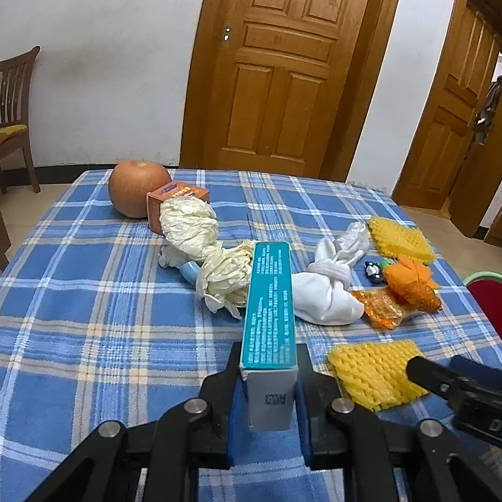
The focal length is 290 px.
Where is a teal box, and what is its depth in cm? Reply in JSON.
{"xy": [267, 353], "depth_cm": 9.6}
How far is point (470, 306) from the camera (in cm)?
29.6
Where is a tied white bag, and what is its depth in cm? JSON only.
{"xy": [322, 300], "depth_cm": 21.8}
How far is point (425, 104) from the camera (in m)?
1.306
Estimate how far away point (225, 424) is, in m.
0.071
